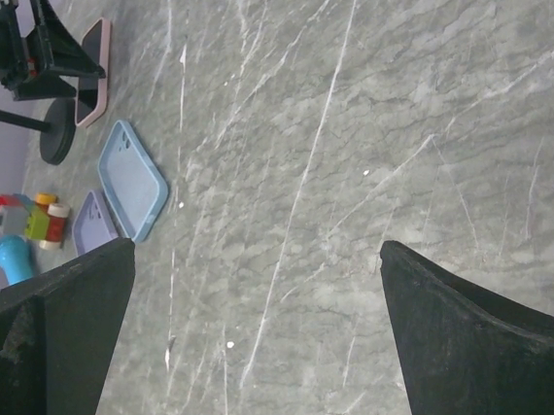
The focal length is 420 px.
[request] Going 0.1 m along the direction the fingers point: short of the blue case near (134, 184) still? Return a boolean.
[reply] true
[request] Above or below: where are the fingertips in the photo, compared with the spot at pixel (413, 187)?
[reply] below
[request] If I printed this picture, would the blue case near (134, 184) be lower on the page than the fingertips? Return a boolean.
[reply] false
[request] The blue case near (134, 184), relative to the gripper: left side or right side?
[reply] left
